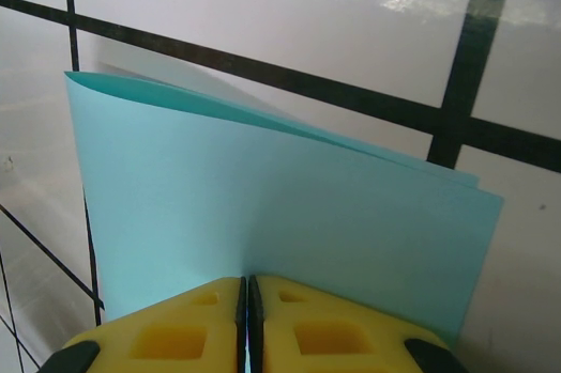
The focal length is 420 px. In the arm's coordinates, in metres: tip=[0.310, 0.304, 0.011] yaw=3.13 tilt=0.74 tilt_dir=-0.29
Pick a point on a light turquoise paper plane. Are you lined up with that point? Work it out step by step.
Light turquoise paper plane: pixel (207, 189)
Where the gripper would land if lowered straight down: (255, 294)
Error right in the image: about -0.009 m
Error up in the image: about 0.024 m
Image right, in the arm's axes = (cos(yaw), sin(yaw)) = (cos(3.13), sin(3.13)) = (-1.000, 0.012)
Image up, in the arm's axes = (-sin(yaw), cos(yaw)) = (-0.012, -1.000)
Move = error right * image right + error up * image up = -0.009 * (-1.000, 0.012) + 0.024 * (-0.012, -1.000) = (0.009, -0.024) m
Goal = tip + move = (0.310, 0.304) + (0.009, -0.024) = (0.319, 0.280) m
Length of the move = sqrt(0.009^2 + (-0.024)^2) = 0.026 m
Lined up (within 0.02 m)? 0.026 >= 0.02, so no
